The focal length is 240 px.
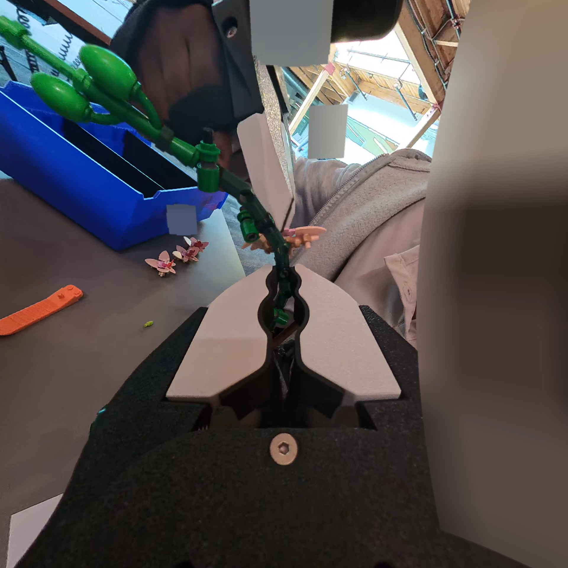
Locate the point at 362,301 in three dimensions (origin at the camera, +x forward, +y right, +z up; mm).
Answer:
(332, 109, -25)

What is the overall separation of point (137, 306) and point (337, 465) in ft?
1.033

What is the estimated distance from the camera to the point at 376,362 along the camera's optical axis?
7.2 centimetres

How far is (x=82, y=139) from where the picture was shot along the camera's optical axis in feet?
1.174

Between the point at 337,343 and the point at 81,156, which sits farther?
the point at 81,156

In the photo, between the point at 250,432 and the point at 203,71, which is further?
the point at 203,71

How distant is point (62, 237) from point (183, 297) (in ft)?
0.531

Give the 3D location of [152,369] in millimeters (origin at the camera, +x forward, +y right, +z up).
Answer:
(71, -39, -26)

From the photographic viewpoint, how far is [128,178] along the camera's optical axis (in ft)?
1.209

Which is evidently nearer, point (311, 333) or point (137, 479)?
point (137, 479)

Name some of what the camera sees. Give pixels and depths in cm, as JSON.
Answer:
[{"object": "orange brick separator", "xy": [40, 307], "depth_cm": 22.8}, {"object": "blue bin", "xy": [92, 190], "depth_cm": 28.8}, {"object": "desk", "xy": [77, 353], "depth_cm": 22.4}, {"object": "green stem", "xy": [172, 144], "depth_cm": 8.9}]

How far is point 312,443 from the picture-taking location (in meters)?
0.050

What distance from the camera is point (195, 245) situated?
43.1 centimetres

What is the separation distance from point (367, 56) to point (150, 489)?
6713 millimetres

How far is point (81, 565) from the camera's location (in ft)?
0.121

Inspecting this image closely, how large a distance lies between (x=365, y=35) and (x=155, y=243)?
1.226 ft

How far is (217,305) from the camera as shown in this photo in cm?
9.7

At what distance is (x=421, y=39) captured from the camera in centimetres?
367.5
